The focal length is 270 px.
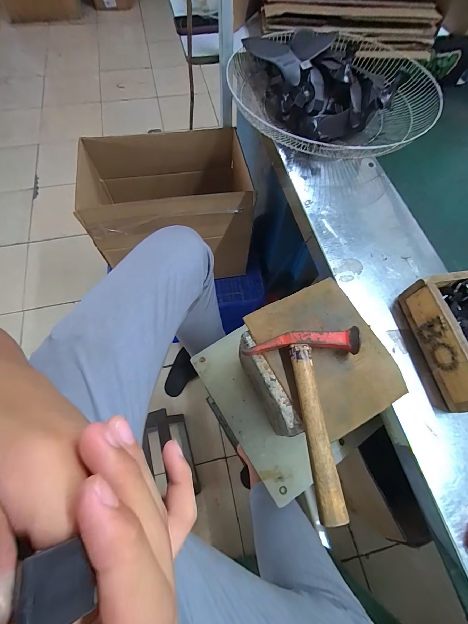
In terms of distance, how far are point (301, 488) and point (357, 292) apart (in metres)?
0.326

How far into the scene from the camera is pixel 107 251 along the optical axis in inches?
30.83

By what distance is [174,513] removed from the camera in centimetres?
14.9

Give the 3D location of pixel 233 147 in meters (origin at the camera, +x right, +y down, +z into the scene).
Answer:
(-0.003, -0.535, 0.885)

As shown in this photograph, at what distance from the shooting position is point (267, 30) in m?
0.669

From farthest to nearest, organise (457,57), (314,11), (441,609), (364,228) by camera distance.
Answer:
(441,609)
(457,57)
(314,11)
(364,228)

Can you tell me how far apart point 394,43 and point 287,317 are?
792 millimetres

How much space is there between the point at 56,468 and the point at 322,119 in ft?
2.196

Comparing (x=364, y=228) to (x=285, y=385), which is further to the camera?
(x=364, y=228)

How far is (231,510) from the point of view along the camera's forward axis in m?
0.963

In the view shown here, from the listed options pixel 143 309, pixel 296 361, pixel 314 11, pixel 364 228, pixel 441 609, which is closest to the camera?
pixel 296 361

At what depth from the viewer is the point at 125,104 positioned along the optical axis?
194.9cm

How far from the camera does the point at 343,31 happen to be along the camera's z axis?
2.124ft

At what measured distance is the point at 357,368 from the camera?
1.179ft

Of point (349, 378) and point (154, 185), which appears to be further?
point (154, 185)

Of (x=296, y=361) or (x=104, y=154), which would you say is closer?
(x=296, y=361)

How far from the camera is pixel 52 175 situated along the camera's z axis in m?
1.573

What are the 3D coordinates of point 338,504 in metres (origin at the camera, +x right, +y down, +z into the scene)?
(0.110, 0.203, 0.287)

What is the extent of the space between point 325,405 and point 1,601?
31.7cm

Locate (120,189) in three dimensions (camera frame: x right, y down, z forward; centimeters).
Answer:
(-38.4, -41.7, 92.3)

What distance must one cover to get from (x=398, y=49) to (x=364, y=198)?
1.537 ft

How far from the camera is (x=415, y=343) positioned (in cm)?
41.2
